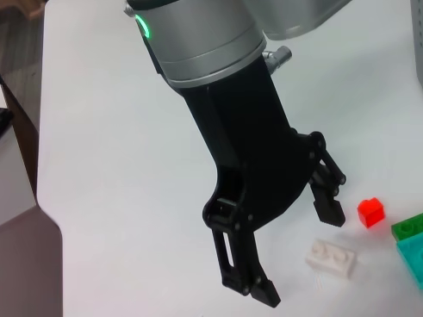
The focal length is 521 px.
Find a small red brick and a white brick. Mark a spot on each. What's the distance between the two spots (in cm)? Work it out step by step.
Small red brick: pixel (370, 210), depth ≈ 36.4 cm
White brick: pixel (332, 256), depth ≈ 36.2 cm
Offset across the image ≈ 4.2 cm
Depth offset = 36.4 - 36.2 = 0.2 cm
Straight-line distance = √(offset across the image² + depth offset²) = √(4.2² + 0.2²) = 4.2 cm
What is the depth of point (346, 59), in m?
0.51
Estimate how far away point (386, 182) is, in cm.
39.4
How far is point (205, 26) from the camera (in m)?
0.23
